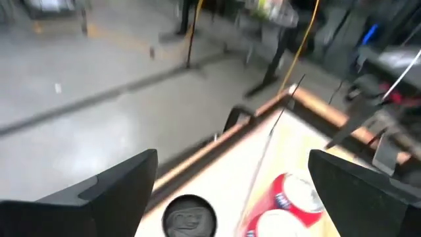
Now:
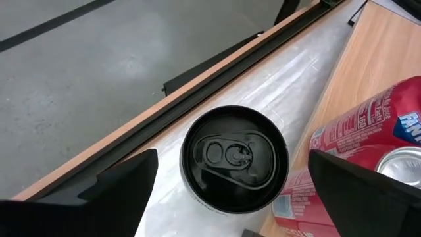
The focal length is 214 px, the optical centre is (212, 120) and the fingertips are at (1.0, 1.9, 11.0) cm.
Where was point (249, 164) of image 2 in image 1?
[197, 225]
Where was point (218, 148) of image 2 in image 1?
[181, 217]
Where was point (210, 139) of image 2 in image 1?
[177, 213]
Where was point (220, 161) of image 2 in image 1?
[182, 224]
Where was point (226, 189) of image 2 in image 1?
out of view
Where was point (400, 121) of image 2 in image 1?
[276, 197]
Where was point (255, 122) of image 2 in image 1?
[201, 202]
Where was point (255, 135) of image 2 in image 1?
[201, 209]
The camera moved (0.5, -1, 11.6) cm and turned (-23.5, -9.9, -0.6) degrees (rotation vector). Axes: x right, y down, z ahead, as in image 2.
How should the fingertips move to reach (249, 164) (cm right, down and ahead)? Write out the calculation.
Same point in image 1: (197, 225)
Lens distortion: small
Corrected for the turn = (197, 225) rotated by (23.5, 9.9, 0.6) degrees = (234, 130)
Parallax in y = 130 - 164 = -34 px
Pixels from centre = 130 - 120 = 10 px
Depth = (focal length * move down - pixels from centre * move ahead) / parallax = (214 * (-1) - 10 * 11.6) / (-34) = (-214 - 116) / (-34) = -330 / (-34) = 9.7 cm
Right of the camera = (x - centre x) * depth / focal length = (249 - 212) * 9.7 / 214 = 1.7 cm
Down from the camera = (y - centre y) * depth / focal length = (164 - 120) * 9.7 / 214 = 2.0 cm
From the fingertips = (right, down, depth) - fingertips = (1.7, 2.0, 9.7) - (1.0, 1.9, 11.0) = (0.7, 0.1, -1.3) cm
Between the fingers? yes
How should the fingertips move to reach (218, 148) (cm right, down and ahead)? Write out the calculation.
Same point in image 1: (181, 217)
Lens distortion: small
Corrected for the turn = (181, 217) rotated by (23.5, 9.9, 0.6) degrees = (219, 123)
Parallax in y = 123 - 148 = -25 px
Pixels from centre = 123 - 120 = 3 px
Depth = (focal length * move down - pixels from centre * move ahead) / parallax = (214 * (-1) - 3 * 11.6) / (-25) = (-214 - 34.8) / (-25) = -248.8 / (-25) = 10.0 cm
Right of the camera = (x - centre x) * depth / focal length = (218 - 212) * 10.0 / 214 = 0.3 cm
Down from the camera = (y - centre y) * depth / focal length = (148 - 120) * 10.0 / 214 = 1.3 cm
From the fingertips = (right, down, depth) - fingertips = (0.3, 1.3, 10.0) - (1.0, 1.9, 11.0) = (-0.7, -0.6, -1.0) cm
Between the fingers? yes
